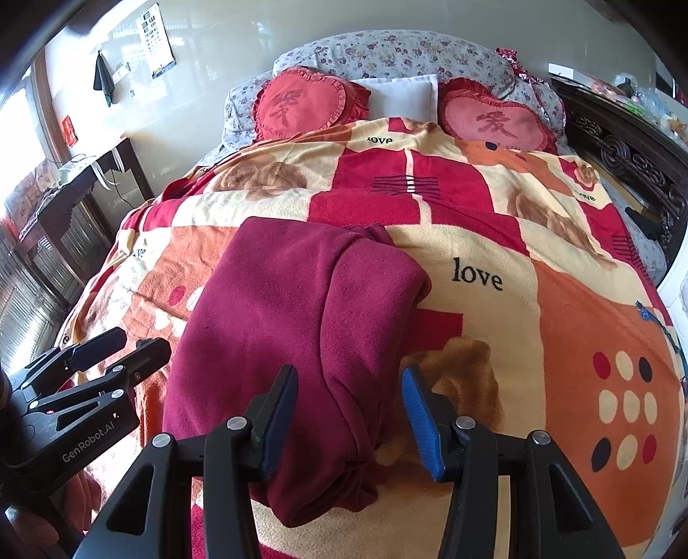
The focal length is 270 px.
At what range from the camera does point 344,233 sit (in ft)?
0.721

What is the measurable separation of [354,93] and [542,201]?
55.6 cm

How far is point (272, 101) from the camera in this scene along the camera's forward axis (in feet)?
2.138

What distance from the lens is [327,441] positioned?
0.398 feet

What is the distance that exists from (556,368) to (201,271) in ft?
1.439

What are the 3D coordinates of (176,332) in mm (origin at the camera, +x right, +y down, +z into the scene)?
(-203, 34, 270)

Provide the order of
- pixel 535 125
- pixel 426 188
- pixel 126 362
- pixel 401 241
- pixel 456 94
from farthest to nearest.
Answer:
pixel 456 94, pixel 535 125, pixel 426 188, pixel 401 241, pixel 126 362

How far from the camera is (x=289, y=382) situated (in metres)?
0.104

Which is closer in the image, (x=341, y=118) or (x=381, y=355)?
(x=381, y=355)

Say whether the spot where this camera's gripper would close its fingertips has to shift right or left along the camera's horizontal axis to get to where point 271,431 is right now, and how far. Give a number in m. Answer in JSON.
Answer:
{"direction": "left", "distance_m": 0.025}

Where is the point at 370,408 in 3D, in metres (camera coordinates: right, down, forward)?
(0.013, 0.056, 0.135)

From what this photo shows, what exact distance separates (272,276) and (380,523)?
0.682 feet

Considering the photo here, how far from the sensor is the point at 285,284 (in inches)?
7.77

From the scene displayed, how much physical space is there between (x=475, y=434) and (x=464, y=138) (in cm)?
86.4

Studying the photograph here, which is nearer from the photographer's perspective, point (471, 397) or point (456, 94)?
point (471, 397)

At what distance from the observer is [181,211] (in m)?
0.367

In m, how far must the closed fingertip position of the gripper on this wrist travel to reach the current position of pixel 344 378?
0.012

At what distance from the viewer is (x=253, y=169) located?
1.402 feet

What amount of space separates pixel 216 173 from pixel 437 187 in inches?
16.62

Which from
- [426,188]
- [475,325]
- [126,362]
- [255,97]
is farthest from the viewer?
[255,97]

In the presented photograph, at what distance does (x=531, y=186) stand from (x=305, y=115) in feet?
2.013

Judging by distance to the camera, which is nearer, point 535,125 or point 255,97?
point 535,125

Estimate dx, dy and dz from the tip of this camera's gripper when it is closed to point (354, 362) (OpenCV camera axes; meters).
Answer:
(0.003, -0.004, 0.016)

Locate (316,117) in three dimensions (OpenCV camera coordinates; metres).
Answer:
(-0.083, -0.525, 0.605)

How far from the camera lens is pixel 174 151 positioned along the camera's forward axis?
3.883 feet

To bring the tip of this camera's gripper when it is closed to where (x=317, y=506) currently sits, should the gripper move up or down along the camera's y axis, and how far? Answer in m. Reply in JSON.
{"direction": "down", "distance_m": 0.075}

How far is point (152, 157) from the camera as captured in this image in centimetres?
119.2
